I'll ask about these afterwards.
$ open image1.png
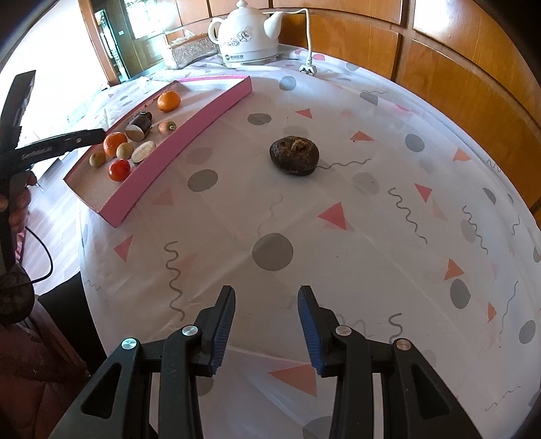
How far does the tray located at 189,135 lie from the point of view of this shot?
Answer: 21.9 centimetres
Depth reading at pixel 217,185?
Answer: 19.3 centimetres
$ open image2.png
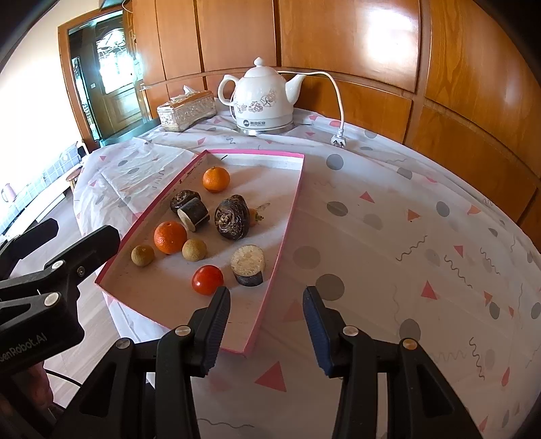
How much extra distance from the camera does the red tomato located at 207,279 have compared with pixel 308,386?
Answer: 4.5 centimetres
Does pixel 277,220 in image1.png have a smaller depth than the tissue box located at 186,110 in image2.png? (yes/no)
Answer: yes
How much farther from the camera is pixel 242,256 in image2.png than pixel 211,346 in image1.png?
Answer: 12.7 centimetres
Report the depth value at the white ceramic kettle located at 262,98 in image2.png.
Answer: 39.2 centimetres
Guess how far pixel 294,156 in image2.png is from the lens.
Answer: 32.1 centimetres
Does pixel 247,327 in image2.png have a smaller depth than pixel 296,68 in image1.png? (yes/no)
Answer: yes
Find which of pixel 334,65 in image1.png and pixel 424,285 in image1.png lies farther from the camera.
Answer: pixel 334,65 in image1.png
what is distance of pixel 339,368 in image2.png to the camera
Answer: 6.1 centimetres
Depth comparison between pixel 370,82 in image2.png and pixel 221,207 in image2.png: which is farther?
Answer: pixel 370,82 in image2.png
